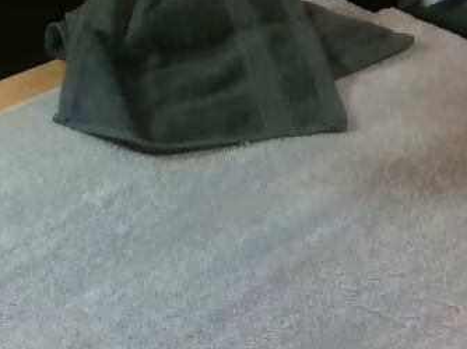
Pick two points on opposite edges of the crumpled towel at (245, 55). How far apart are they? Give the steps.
Actual size ≈ 31.8 cm
Edge pixels: (64, 71), (411, 42)
Size in pixels = √((411 - 64)² + (71 - 42)²) = 348 px
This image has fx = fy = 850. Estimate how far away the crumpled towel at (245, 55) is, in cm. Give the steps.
Distance from the camera = focal length × actual size / size in pixels = 850 × 31.8 / 348 = 77.7 cm
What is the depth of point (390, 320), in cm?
51.9
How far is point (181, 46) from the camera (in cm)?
74.7
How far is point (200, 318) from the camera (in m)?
0.528
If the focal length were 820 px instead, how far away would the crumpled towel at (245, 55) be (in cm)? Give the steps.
Distance from the camera = focal length × actual size / size in pixels = 820 × 31.8 / 348 = 74.9 cm
